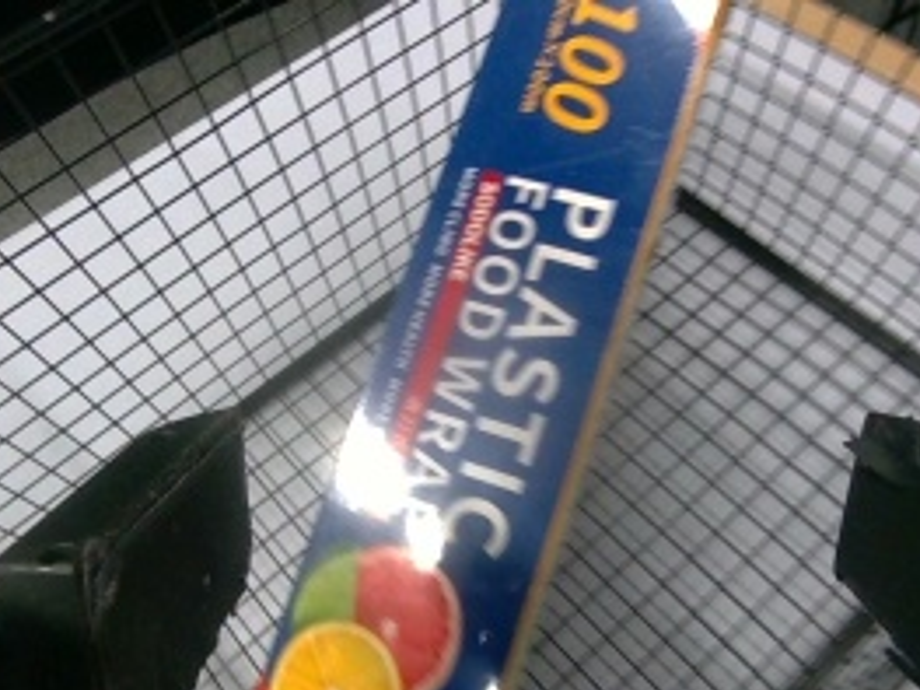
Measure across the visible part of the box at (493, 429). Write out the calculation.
Physical size ≈ 4.9 cm
Edge pixels: (367, 386), (578, 459)
Apparent size = √((578 - 367)² + (459 - 386)²) = 223 px
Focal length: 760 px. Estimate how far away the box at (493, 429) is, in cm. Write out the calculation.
Depth = focal length × physical size / apparent size = 760 × 4.9 / 223 = 16.7 cm
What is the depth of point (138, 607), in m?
0.067
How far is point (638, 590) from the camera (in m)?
0.253
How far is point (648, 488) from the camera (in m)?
0.269
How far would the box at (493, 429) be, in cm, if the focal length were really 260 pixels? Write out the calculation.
Depth = focal length × physical size / apparent size = 260 × 4.9 / 223 = 5.7 cm
